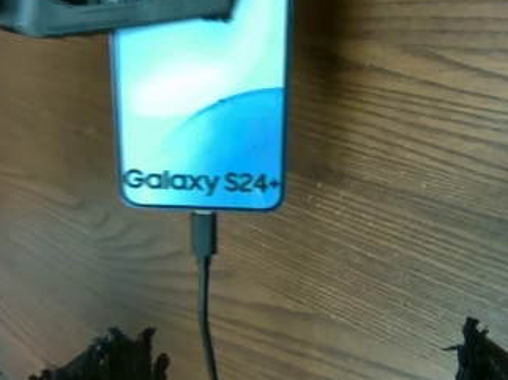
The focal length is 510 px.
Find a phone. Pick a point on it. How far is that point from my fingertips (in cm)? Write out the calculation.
Where the fingertips would meet: pixel (306, 362), depth ≈ 9.5 cm
Phone: pixel (197, 68), depth ≈ 21.2 cm
Forward = object depth − fingertip depth = 21.2 − 9.5 = 11.7 cm
Right of the fingertips ≈ -4.5 cm
Down from the fingertips ≈ -7.9 cm
Distance = √(forward² + right² + down²) = √(11.7² + (-4.5)² + (-7.9)²) = 14.8 cm
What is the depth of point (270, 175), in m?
0.22
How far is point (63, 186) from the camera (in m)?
0.47
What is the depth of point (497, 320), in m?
0.25
